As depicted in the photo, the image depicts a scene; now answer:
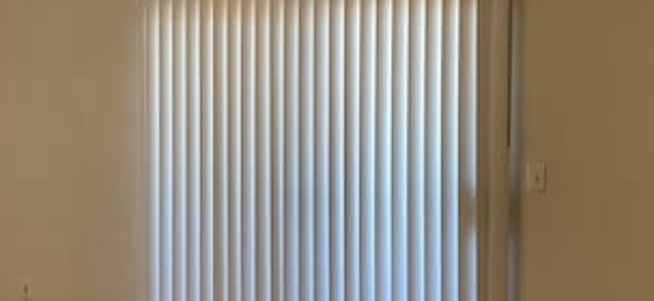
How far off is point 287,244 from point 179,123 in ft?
2.61

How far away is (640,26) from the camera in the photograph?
4.16 metres

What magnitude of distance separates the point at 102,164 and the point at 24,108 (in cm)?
56

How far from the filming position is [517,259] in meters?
4.39

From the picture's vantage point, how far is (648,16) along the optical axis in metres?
4.15

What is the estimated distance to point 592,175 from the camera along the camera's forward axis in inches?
168

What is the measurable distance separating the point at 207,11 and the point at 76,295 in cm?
167

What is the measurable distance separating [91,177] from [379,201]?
1.58m

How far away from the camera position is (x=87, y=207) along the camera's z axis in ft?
16.8

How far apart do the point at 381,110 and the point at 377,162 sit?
0.76 ft

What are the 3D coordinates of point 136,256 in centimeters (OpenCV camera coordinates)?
(-96, 54, 498)

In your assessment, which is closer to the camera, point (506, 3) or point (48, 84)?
point (506, 3)

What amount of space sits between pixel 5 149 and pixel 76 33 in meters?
0.77

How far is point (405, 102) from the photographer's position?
4418 mm

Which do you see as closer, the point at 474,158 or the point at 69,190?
the point at 474,158

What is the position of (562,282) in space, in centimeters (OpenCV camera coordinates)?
(99, 56, 433)

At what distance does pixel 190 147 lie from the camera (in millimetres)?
4822

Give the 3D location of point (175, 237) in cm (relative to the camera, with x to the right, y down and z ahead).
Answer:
(-75, 43, 489)

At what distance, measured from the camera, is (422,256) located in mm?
4449

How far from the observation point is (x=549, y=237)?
4.33 metres
